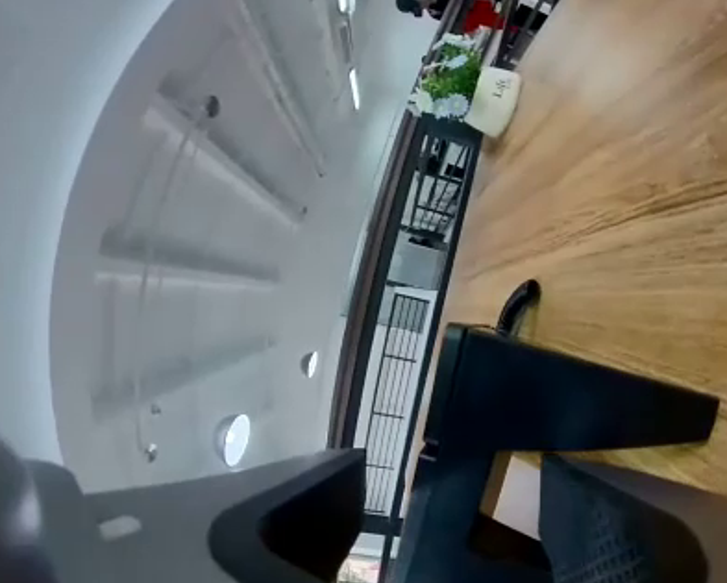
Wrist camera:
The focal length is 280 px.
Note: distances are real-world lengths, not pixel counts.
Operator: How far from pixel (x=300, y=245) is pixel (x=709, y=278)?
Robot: Around 5711 millimetres, point to point.
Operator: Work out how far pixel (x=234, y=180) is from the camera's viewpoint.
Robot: Looks like 3730 millimetres.
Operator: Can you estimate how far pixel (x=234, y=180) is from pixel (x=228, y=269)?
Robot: I'd say 1277 millimetres.
